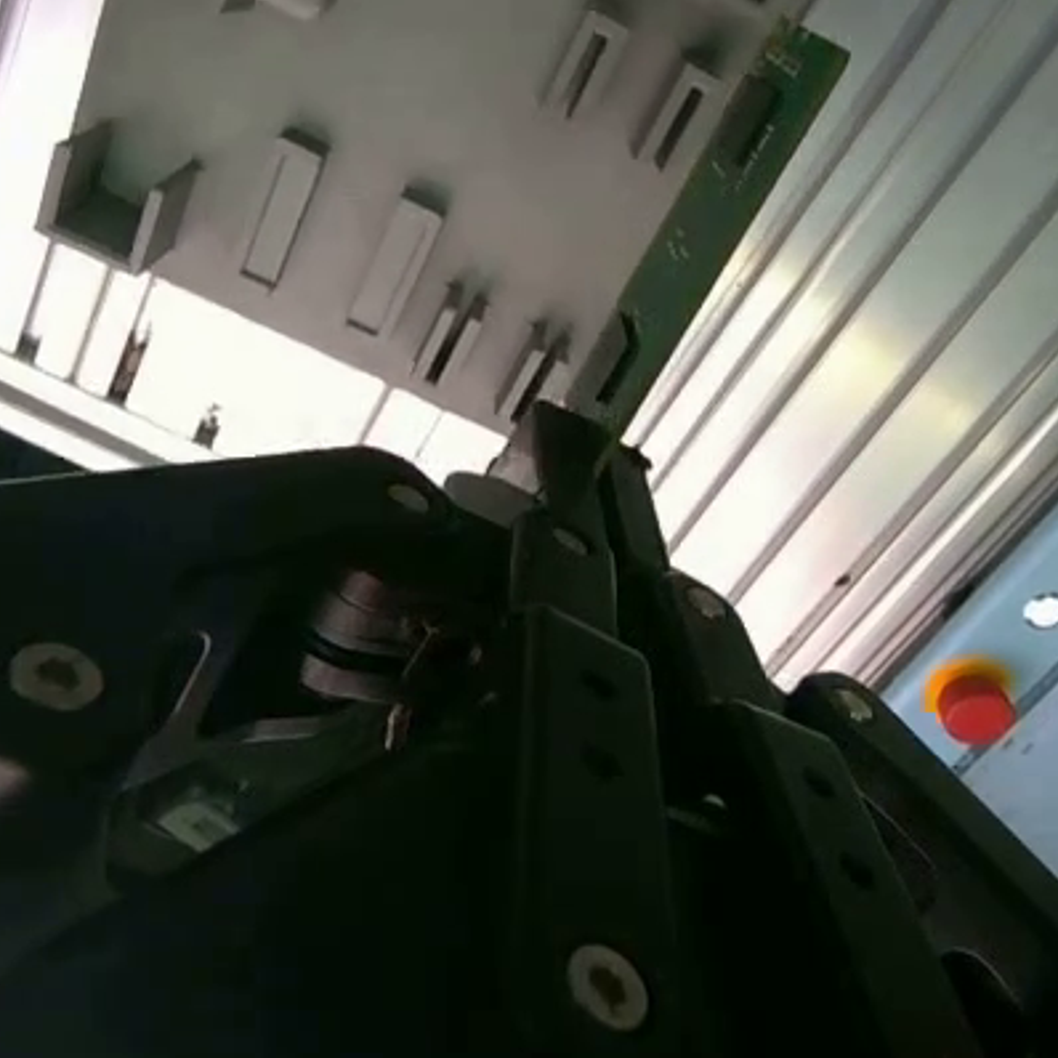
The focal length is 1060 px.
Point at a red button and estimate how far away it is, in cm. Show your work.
Location: (974, 708)
Edges: (960, 679), (992, 743)
Apparent size = sqrt((992 - 960)^2 + (743 - 679)^2) = 72 px
Actual size ≈ 3.1 cm
Depth = focal length * actual size / apparent size = 1060 * 3.1 / 72 = 45.6 cm
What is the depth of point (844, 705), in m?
0.12
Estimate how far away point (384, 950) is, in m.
0.07
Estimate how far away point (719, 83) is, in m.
0.34
